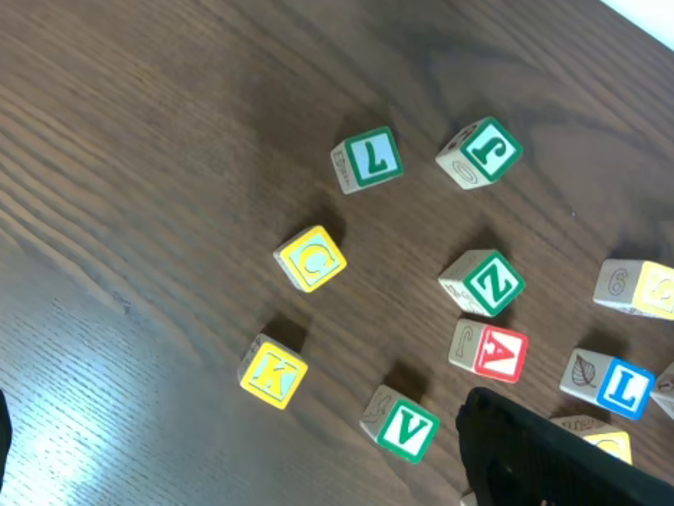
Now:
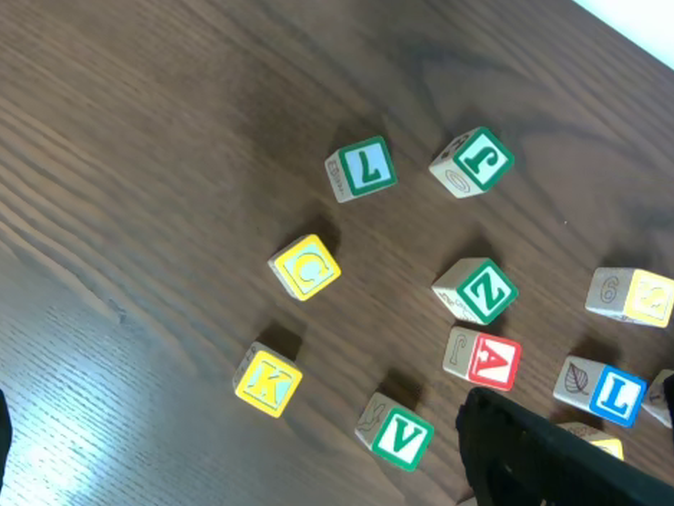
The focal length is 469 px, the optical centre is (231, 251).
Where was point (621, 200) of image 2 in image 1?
[630, 191]
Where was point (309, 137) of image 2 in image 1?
[315, 127]
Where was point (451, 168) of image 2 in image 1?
[459, 159]
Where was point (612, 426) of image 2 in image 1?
[620, 419]
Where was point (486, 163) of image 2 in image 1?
[494, 153]
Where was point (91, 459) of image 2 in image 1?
[96, 450]
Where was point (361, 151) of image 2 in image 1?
[367, 142]
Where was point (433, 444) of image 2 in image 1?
[438, 437]
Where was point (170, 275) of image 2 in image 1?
[175, 266]
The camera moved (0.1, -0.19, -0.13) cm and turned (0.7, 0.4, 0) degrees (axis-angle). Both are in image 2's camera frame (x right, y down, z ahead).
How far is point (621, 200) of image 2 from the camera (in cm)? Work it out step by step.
Same point in image 1: (630, 191)
Lens distortion: small
Corrected for the turn = (630, 191) rotated by (-0.7, -0.4, 0) degrees = (624, 197)
Disparity in x = 624 - 621 = 3 px, too small to triangulate
Estimated depth: about 32.1 cm
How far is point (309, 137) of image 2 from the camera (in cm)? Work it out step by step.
Same point in image 1: (315, 127)
Lens distortion: small
Corrected for the turn = (315, 127) rotated by (-0.7, -0.4, 0) degrees = (311, 133)
Disparity in y = 133 - 137 = -4 px, too small to triangulate
Estimated depth: about 30.9 cm
